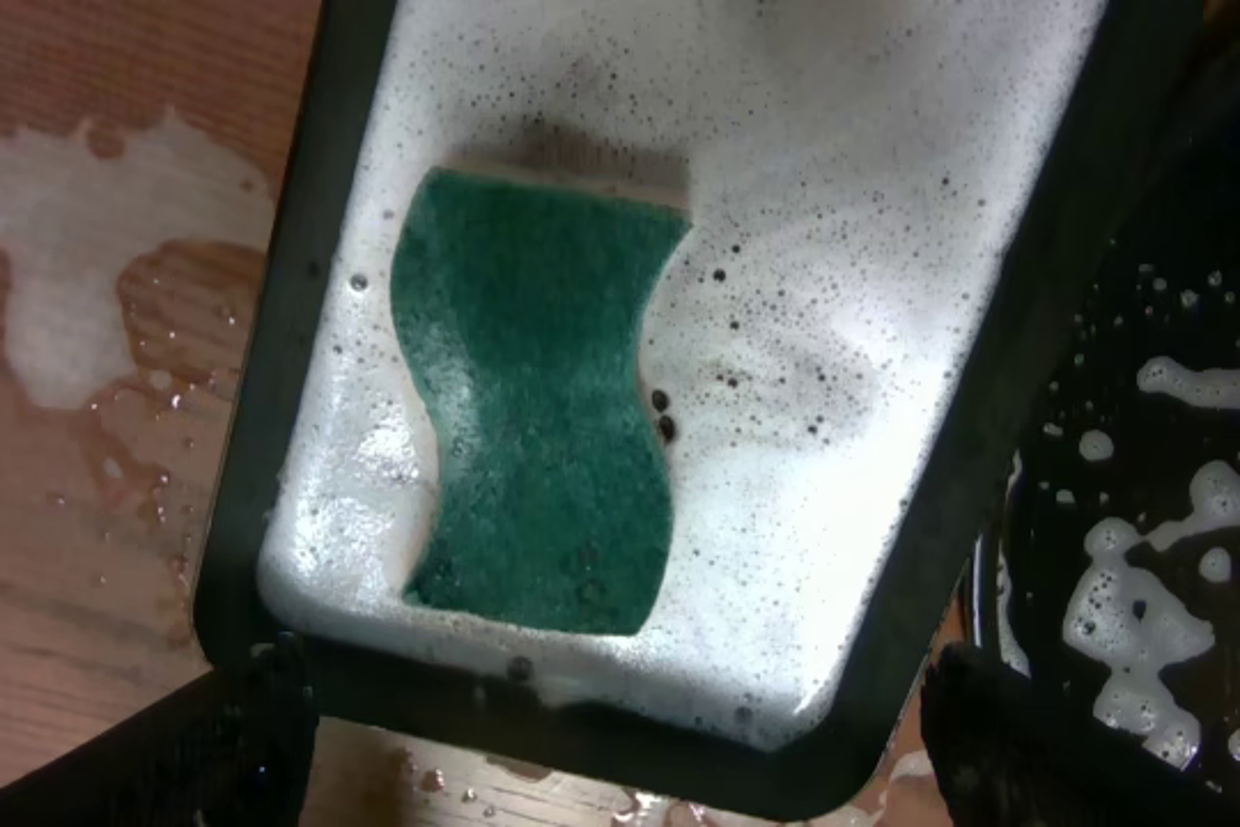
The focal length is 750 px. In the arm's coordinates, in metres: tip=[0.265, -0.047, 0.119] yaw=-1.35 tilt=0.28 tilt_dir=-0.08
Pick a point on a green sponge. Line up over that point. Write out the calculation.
Green sponge: at (527, 267)
Spot straight below the gripper: (583, 471)
Offset right in the image ≈ -0.014 m
Offset up in the image ≈ 0.051 m
Image right, in the arm's axes = (cos(yaw), sin(yaw)) = (cos(-1.35), sin(-1.35)) = (0.219, -0.976)
Image up, in the arm's axes = (-sin(yaw), cos(yaw)) = (0.976, 0.219)
Move = offset right × image right + offset up × image up = -0.014 × (0.219, -0.976) + 0.051 × (0.976, 0.219) = (0.047, 0.025) m
Target = tip + move = (0.265, -0.047) + (0.047, 0.025) = (0.312, -0.022) m
Distance to move = √(0.047² + 0.025²) = 0.053 m
Lined up already (within 0.02 m)? 0.053 ≥ 0.02, so no
